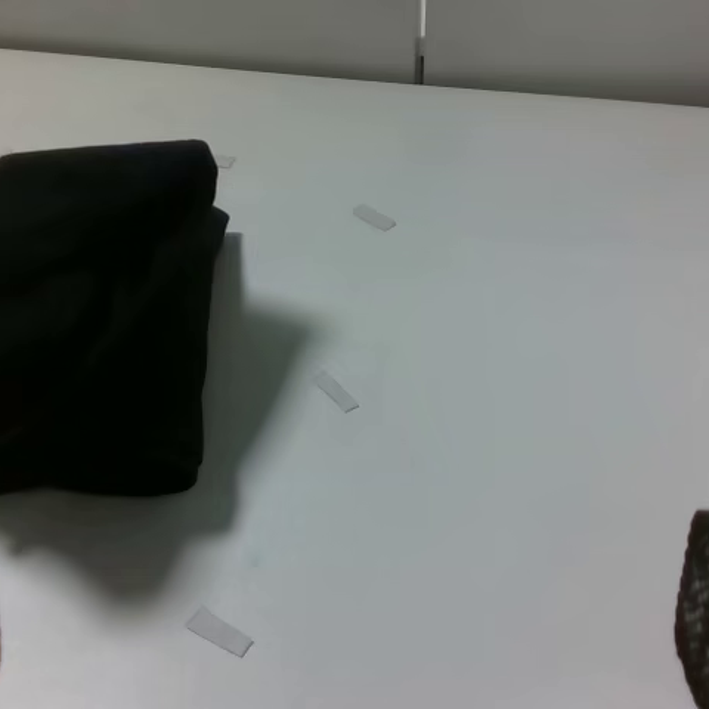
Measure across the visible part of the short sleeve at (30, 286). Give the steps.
True size: about 17.3 cm
Edges: (29, 152), (32, 487)
Size in the image = sqrt((32 - 29)^2 + (487 - 152)^2) = 335 px
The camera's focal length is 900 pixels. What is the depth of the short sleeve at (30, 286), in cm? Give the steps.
Distance from the camera = focal length * true size / size in the image = 900 * 17.3 / 335 = 46.5 cm
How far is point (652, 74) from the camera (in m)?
0.658
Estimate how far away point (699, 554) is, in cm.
11.9
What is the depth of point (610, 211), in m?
0.585
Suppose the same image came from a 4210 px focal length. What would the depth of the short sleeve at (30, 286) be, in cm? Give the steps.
Distance from the camera = focal length * true size / size in the image = 4210 * 17.3 / 335 = 217.4 cm
